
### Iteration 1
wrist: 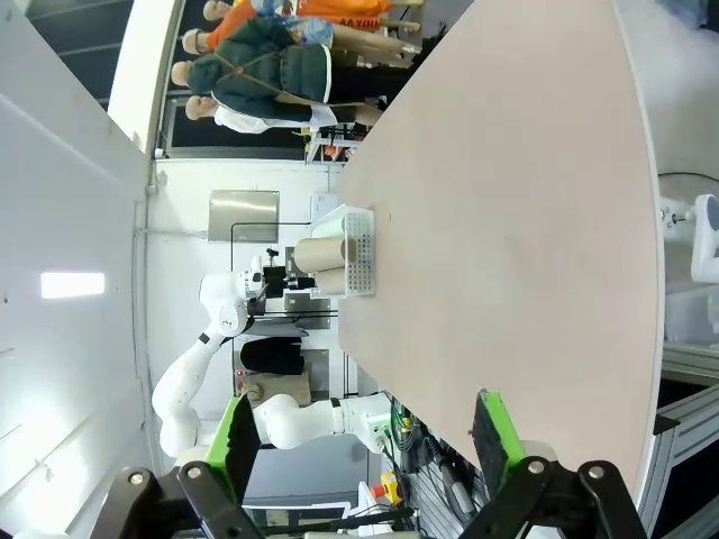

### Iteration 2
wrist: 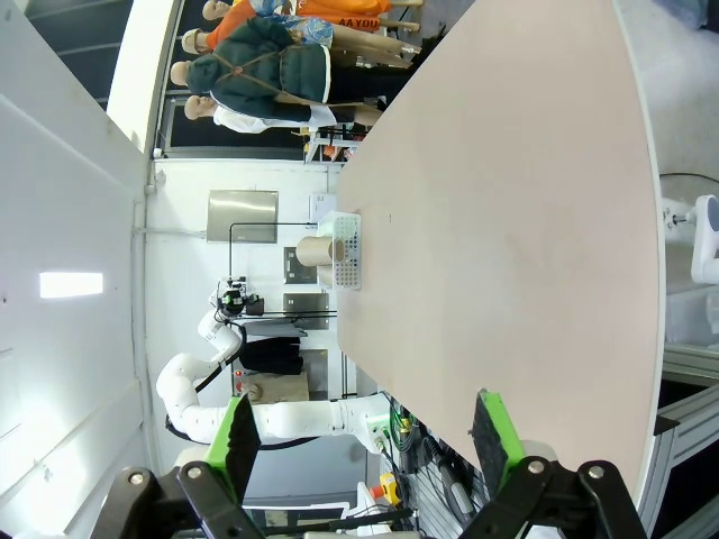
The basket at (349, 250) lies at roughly 3 feet from the camera.
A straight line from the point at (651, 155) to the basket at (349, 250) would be 3 feet long.
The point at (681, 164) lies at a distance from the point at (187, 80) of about 7 feet.
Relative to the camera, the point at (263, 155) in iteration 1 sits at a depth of 14 feet.
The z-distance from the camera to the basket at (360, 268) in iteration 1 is 3 feet.
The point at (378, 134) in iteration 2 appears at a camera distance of 3 feet.
